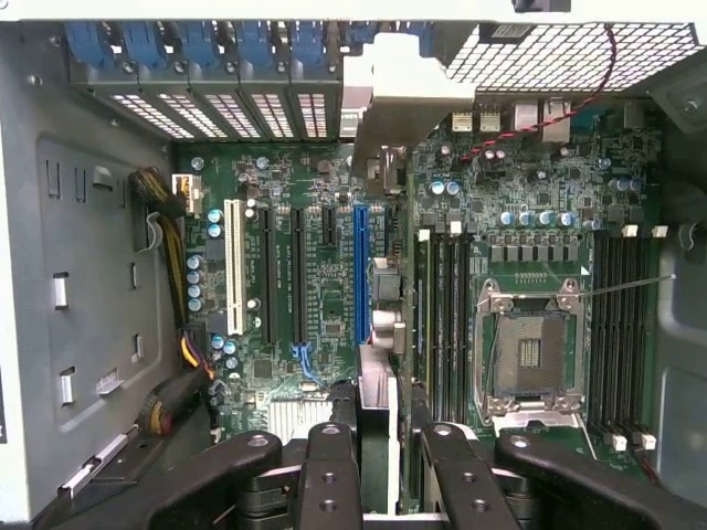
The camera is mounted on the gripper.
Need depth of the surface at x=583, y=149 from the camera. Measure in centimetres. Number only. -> 29.1
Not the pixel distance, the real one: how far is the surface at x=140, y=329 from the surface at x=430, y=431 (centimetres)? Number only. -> 18.6
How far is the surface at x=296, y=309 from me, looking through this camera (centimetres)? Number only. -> 28.8
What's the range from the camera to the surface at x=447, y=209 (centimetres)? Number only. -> 29.1
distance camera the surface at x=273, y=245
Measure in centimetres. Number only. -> 28.6
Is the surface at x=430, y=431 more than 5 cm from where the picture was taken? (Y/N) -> Y
